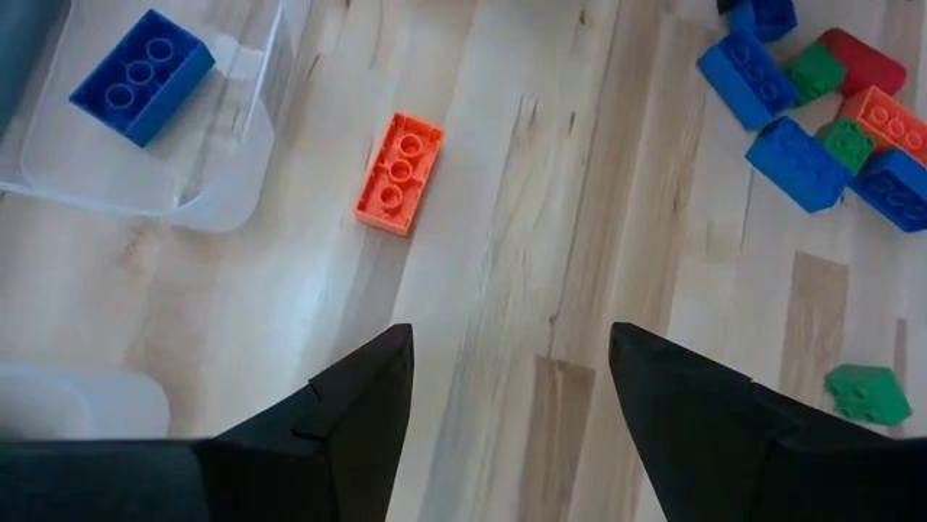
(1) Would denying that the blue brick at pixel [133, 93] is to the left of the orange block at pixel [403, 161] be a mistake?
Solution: yes
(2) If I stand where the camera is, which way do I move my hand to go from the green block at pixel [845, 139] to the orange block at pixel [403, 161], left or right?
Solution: left
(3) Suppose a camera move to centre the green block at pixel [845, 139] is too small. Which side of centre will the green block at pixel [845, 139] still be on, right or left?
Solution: right
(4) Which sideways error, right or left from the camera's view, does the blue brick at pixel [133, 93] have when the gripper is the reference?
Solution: left
